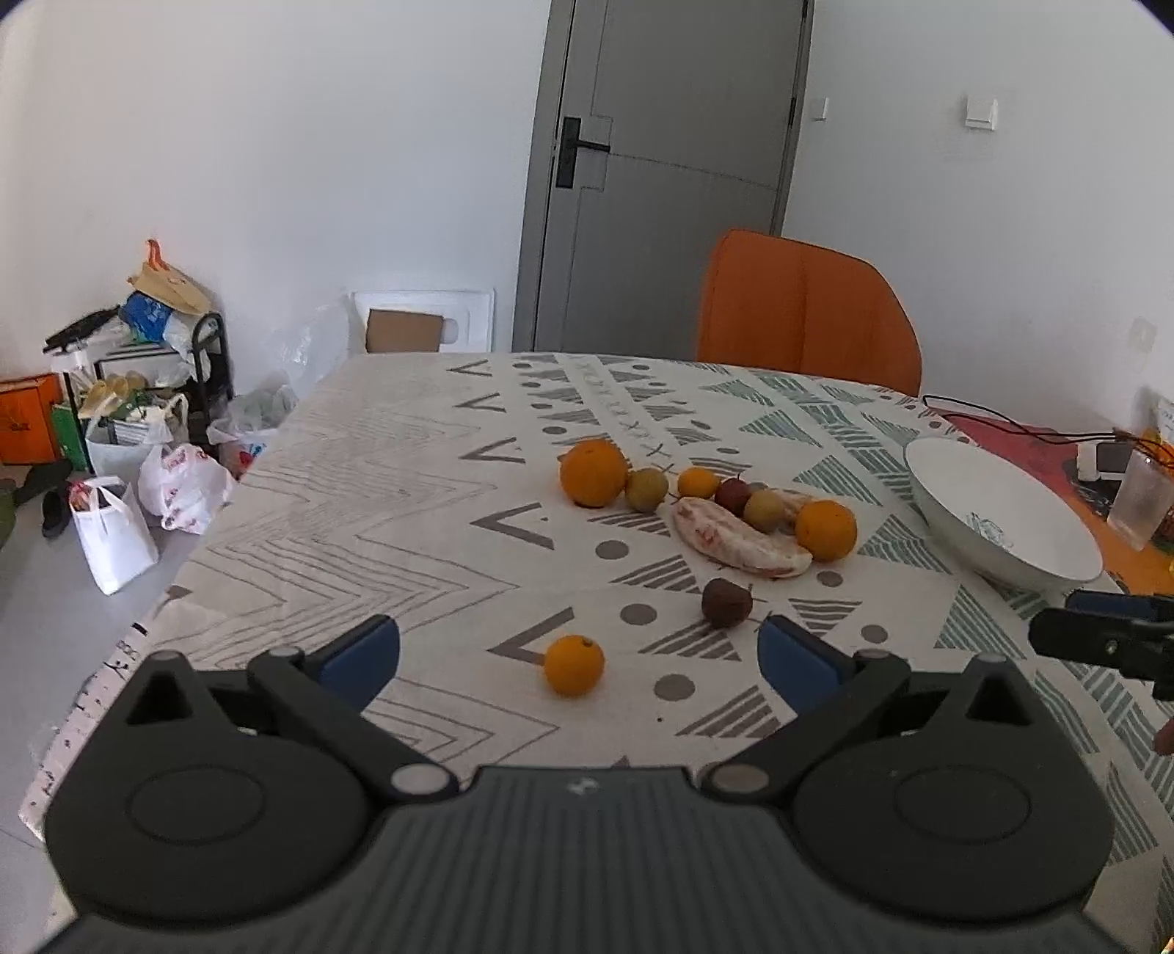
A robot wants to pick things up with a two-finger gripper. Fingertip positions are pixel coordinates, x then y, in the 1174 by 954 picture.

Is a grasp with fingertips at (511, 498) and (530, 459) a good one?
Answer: No

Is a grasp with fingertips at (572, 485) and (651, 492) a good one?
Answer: No

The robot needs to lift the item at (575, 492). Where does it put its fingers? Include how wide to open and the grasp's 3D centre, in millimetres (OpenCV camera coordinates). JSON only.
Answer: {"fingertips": [[540, 481], [681, 494]], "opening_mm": 88, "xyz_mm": [18, -2, 336]}

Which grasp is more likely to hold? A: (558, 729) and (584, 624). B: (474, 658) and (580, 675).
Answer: A

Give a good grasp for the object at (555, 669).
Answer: [[520, 663], [626, 682]]

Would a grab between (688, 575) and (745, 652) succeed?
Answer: Yes

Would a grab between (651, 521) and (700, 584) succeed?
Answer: No

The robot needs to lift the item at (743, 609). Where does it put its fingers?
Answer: [[688, 590], [756, 632]]

